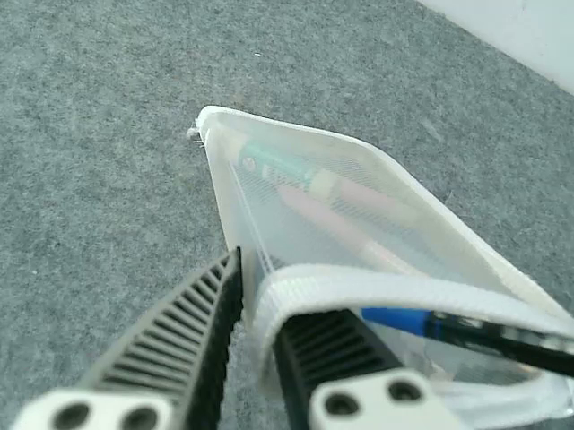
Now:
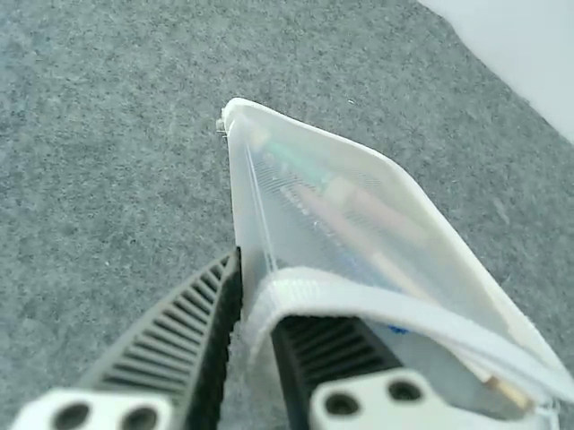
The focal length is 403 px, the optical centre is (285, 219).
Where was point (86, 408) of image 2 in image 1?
on the gripper
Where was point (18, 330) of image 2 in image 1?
out of view
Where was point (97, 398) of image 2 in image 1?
on the gripper
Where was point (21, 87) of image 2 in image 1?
out of view
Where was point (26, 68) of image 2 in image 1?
out of view
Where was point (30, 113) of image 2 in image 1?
out of view
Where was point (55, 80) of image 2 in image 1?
out of view
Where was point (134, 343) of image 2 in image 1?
on the gripper
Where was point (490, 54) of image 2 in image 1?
out of view
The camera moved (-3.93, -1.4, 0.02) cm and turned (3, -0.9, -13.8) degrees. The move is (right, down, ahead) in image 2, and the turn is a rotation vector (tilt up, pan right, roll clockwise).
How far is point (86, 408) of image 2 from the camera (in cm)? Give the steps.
In image 1: it moves with the camera, so can't triangulate
Depth by eye ≈ 7.2 cm
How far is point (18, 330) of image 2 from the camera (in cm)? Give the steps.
In image 1: out of view, so can't triangulate
Depth by eye ≈ 20.9 cm
